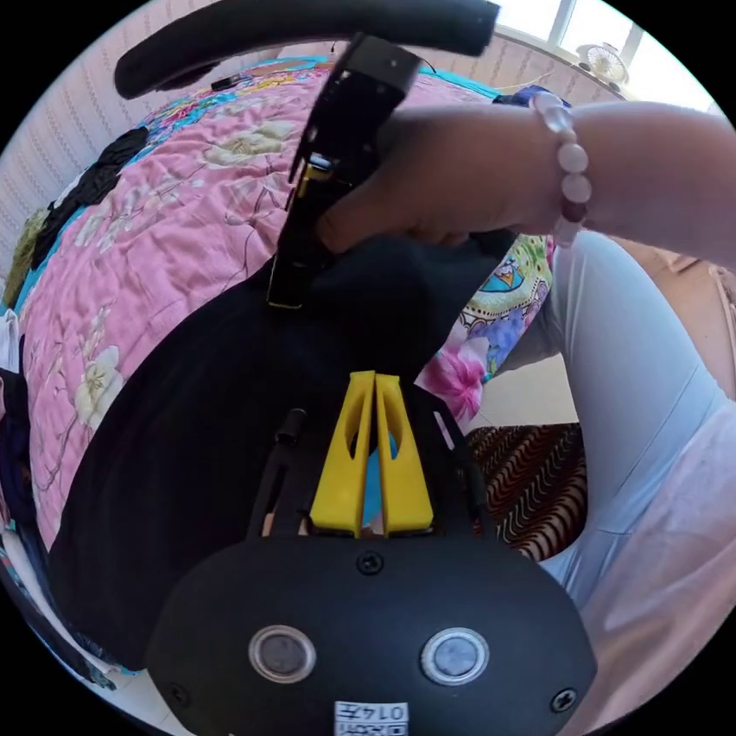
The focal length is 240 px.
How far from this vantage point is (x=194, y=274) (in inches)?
8.43

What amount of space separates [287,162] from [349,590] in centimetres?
42.3

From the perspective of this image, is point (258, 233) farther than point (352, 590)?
Yes

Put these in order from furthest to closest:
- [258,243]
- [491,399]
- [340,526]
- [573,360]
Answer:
[491,399]
[573,360]
[258,243]
[340,526]

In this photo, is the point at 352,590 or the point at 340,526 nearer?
the point at 352,590

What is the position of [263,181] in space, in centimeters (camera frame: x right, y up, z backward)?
(-14.4, 25.0, -25.5)

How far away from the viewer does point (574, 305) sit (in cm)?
27.5

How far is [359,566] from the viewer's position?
45 mm

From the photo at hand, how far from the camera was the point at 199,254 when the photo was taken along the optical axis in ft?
0.72

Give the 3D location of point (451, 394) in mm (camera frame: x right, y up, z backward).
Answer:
(79, -25, -223)

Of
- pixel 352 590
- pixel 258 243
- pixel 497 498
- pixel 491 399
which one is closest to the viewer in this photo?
pixel 352 590

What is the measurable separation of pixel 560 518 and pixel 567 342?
0.842 ft

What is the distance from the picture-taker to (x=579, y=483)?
0.24m

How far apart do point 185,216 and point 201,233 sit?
8.4 centimetres

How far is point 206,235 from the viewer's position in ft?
0.75

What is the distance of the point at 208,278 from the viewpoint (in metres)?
0.21

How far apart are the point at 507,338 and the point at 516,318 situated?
31 millimetres

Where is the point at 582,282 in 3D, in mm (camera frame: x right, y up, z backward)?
(316, 128, -261)

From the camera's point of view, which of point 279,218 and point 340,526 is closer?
point 340,526

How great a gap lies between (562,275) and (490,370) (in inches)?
8.87

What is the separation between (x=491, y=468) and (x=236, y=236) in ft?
2.04

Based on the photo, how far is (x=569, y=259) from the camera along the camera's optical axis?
0.28 m

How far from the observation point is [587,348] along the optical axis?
248 mm
